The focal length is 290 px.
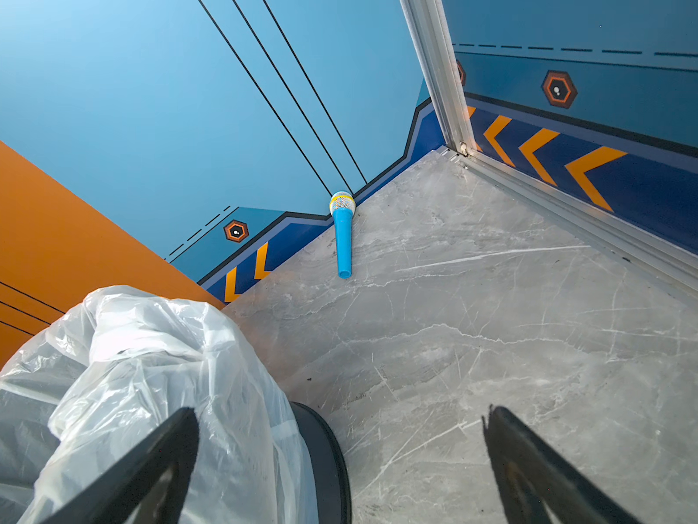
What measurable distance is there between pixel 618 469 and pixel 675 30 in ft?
1.045

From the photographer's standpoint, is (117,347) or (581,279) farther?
(581,279)

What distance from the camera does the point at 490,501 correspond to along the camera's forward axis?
258 millimetres

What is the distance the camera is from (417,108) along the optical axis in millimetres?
553

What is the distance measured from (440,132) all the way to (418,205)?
7.34 inches

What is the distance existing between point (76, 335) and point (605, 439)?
1.461 feet

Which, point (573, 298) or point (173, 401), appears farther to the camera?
point (573, 298)

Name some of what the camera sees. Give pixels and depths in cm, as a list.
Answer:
- blue microphone [343,236]: 52.3 cm
- bin [136,363]: 15.4 cm

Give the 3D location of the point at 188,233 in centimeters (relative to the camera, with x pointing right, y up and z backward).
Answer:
(-29.8, 5.0, -53.5)

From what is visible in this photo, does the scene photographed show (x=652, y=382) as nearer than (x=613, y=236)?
Yes

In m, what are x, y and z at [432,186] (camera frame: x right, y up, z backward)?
(0.146, 0.126, -0.523)

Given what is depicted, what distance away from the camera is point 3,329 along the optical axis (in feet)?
1.693

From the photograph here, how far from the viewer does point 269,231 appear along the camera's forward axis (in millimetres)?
588

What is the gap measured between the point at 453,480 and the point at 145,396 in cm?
26.9

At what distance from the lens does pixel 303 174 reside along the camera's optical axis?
1.798 ft

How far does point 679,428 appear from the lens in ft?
0.756

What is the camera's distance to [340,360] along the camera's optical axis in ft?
1.350

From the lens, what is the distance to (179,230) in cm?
52.7
